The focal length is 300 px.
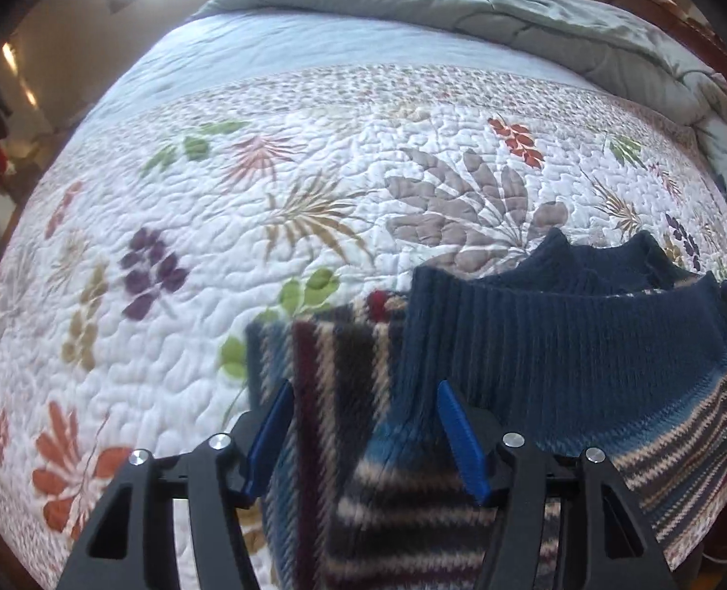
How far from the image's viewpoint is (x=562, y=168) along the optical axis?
252 mm

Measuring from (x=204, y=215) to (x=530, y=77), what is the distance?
0.559 meters

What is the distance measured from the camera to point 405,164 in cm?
24.0

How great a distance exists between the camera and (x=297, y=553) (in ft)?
0.325

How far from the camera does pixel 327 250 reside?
0.656 ft

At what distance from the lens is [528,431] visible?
118 millimetres

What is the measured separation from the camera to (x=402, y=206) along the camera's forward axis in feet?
0.709

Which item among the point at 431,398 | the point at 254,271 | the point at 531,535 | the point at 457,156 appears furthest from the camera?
the point at 457,156

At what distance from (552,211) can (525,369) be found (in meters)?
0.164

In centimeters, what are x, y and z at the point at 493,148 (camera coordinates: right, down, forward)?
(13.2, -15.2, 26.0)

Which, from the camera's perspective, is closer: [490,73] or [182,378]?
[182,378]

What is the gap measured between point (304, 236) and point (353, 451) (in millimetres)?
145

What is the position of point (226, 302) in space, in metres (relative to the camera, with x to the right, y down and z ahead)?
(-0.091, 0.004, 0.185)

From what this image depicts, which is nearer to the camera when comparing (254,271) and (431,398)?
(431,398)

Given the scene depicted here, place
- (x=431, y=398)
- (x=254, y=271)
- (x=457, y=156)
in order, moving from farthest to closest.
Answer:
(x=457, y=156)
(x=254, y=271)
(x=431, y=398)

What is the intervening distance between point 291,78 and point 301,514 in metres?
0.499

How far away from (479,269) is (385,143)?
154 mm

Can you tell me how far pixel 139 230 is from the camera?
8.30 inches

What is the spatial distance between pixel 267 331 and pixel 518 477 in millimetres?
126

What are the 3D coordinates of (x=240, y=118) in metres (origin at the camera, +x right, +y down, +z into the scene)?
(-0.148, -0.217, 0.296)

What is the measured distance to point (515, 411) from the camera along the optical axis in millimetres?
123

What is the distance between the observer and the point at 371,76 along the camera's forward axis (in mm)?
344

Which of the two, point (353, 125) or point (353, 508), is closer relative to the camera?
point (353, 508)
